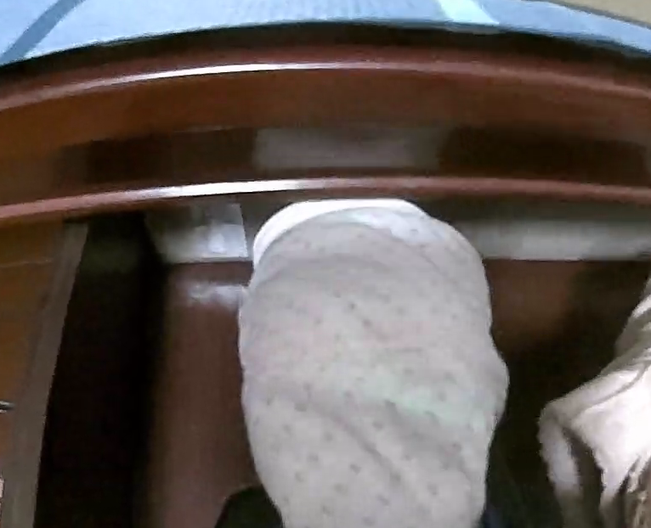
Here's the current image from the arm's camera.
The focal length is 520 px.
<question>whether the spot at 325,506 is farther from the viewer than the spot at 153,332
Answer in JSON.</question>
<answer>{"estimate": false}</answer>
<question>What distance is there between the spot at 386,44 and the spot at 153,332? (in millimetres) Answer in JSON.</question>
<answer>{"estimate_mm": 173}</answer>
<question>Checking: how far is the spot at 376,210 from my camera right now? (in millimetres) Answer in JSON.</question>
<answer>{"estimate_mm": 129}</answer>
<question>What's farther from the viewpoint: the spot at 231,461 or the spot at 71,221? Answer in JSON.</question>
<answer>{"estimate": "spot at 231,461"}</answer>
